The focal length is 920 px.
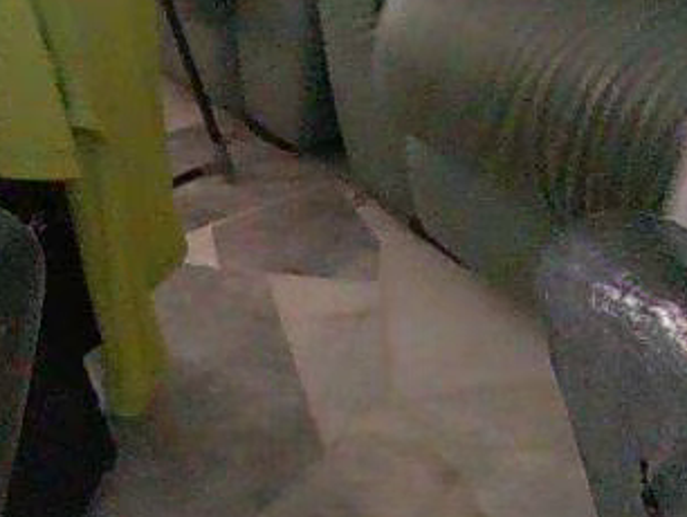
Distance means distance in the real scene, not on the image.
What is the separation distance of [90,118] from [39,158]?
0.059 metres

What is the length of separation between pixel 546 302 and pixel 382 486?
879 mm

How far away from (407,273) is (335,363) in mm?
170

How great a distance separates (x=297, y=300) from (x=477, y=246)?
9.43 inches

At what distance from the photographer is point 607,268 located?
8.9cm

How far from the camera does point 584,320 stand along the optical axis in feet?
0.302

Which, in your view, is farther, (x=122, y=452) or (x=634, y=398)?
(x=122, y=452)

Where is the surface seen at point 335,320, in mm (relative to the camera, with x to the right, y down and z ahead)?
(-12, 74, 1119)

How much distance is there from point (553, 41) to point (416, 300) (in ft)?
1.271

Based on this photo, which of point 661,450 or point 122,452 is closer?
point 661,450

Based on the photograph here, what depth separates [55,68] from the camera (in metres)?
0.617

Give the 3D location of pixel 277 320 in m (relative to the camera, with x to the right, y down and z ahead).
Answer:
(-0.083, 0.075, 1.124)

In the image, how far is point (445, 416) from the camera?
1007 mm

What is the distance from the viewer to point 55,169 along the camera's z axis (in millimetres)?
630

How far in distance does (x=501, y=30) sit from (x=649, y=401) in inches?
33.45

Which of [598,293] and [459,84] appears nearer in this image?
[598,293]

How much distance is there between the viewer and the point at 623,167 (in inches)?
31.98

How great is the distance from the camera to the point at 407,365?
106.0cm

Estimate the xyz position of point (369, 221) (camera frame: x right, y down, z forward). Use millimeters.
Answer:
(33, -52, 1247)

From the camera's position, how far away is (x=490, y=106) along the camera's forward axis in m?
0.897

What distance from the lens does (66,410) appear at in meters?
0.848
